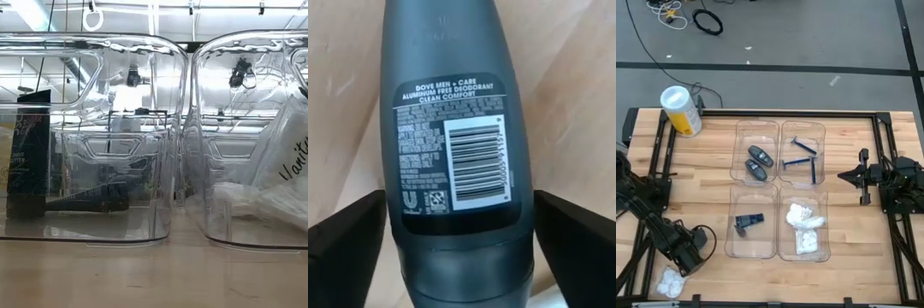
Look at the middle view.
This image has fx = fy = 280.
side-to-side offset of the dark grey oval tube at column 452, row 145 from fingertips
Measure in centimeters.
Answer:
Approximately 0.6 cm left.
